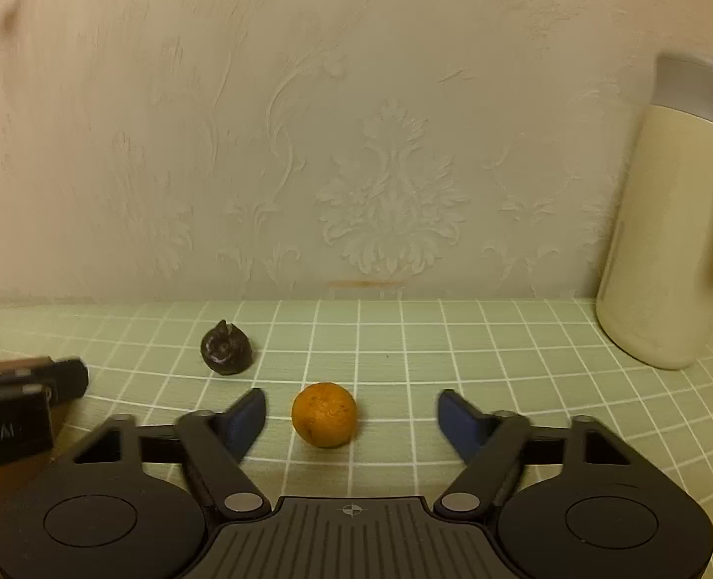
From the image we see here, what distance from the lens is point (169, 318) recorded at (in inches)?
12.96

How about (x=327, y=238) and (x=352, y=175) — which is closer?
(x=352, y=175)

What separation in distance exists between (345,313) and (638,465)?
0.941 ft

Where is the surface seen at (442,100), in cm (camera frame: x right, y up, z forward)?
(7.3, 16.1, 28.1)

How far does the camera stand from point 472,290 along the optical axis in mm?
371

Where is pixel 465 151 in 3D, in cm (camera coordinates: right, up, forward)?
(9.6, 12.2, 30.2)

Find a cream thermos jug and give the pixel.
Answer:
(670, 222)

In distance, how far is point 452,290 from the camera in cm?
37.3

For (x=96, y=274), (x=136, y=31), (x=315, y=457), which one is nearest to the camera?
(x=315, y=457)

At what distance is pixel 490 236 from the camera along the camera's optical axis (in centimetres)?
34.2

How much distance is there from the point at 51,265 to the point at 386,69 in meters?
0.455

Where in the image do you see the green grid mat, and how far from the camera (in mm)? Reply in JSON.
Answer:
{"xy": [452, 341], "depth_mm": 295}

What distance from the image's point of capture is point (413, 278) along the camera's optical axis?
366 millimetres

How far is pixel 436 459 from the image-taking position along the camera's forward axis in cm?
20.0

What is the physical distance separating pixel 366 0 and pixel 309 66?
7.7 centimetres

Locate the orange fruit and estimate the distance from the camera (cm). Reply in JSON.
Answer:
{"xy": [324, 413], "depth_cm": 19.8}

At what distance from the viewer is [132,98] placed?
27.4cm

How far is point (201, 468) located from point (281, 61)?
0.307m

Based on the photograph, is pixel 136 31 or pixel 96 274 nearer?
pixel 136 31

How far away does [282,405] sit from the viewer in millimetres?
242
